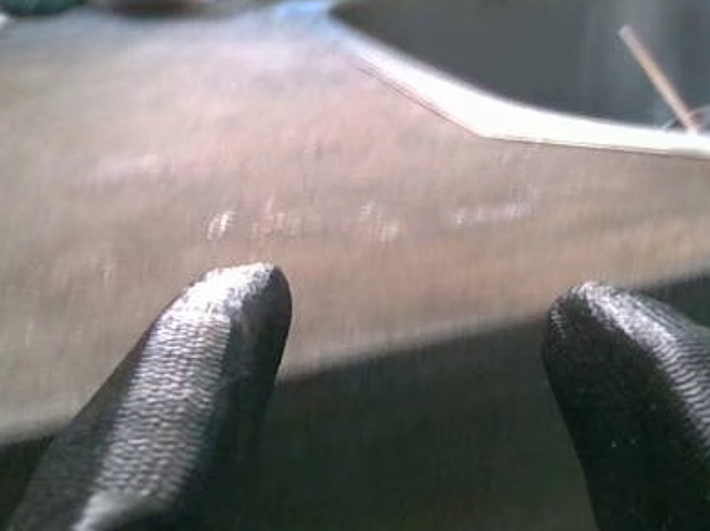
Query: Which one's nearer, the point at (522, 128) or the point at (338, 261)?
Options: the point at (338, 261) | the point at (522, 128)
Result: the point at (338, 261)
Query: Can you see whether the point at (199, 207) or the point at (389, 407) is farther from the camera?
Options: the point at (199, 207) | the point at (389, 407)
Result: the point at (199, 207)
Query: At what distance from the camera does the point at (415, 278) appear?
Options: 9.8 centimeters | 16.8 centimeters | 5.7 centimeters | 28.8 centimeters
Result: 16.8 centimeters
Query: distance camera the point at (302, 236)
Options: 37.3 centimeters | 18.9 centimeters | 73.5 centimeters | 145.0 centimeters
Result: 18.9 centimeters
